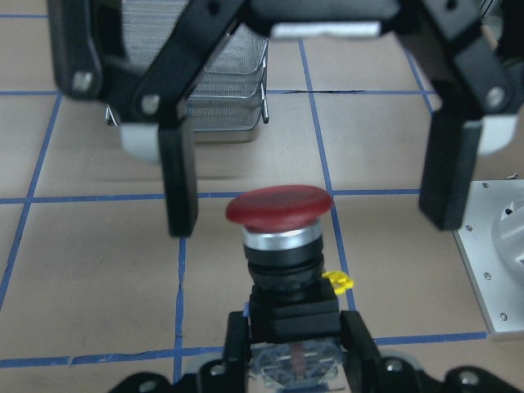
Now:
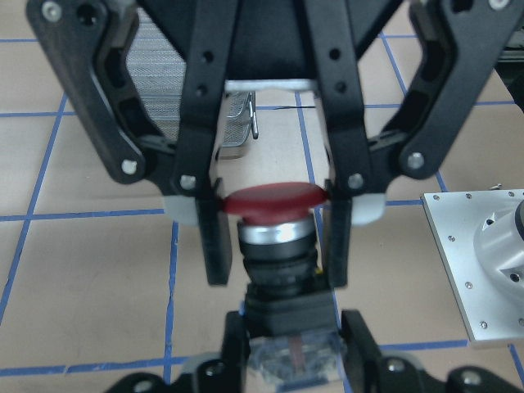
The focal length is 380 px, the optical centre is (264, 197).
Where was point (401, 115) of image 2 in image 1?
moved
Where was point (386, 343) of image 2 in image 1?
[403, 335]
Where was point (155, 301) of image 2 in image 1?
[164, 290]
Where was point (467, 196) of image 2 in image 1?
[484, 185]
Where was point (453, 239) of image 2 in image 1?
[470, 229]
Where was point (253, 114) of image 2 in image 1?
[264, 97]
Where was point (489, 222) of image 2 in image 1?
[508, 211]
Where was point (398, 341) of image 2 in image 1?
[416, 332]
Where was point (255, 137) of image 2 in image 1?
[265, 121]
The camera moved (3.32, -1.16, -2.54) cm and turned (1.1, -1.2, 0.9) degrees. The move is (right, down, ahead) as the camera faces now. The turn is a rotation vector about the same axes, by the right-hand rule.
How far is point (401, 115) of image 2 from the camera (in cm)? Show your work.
Match in image 1: it moved, so can't triangulate
Estimated depth ≈ 12.3 cm
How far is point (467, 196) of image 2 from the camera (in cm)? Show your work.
Match in image 1: (484, 185)
Lens distortion: small
Without the rotation = (484, 185) rotated by (-1.1, 1.2, -0.9) degrees = (494, 189)
Shift in x = 494 − 467 = 27 px
Pixels from centre = 494 − 264 = 230 px
Depth = (focal length × move right − pixels from centre × move ahead) ÷ shift = (380 × 3.32 − 230 × (-2.54)) ÷ 27 = (1261.6 − (-584.2)) ÷ 27 = 1845.8 ÷ 27 = 68.4 cm
